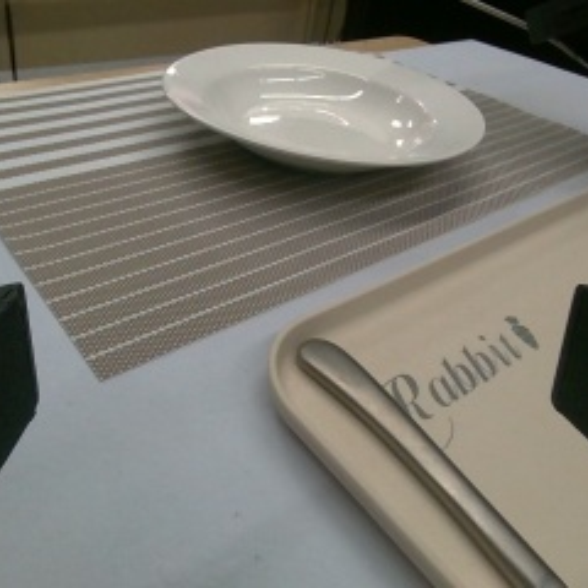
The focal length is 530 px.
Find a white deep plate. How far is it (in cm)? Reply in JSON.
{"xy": [334, 111], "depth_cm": 40.6}
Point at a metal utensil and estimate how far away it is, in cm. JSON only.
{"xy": [329, 363], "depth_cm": 20.1}
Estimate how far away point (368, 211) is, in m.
0.310
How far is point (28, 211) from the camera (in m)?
0.276
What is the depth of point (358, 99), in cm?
41.2
